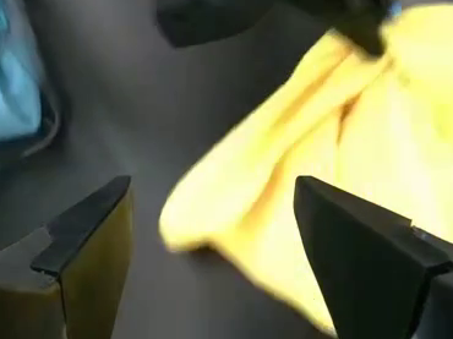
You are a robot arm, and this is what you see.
- Please say distance from gripper finger tip until the yellow towel at x=360, y=141.
- 140 mm.
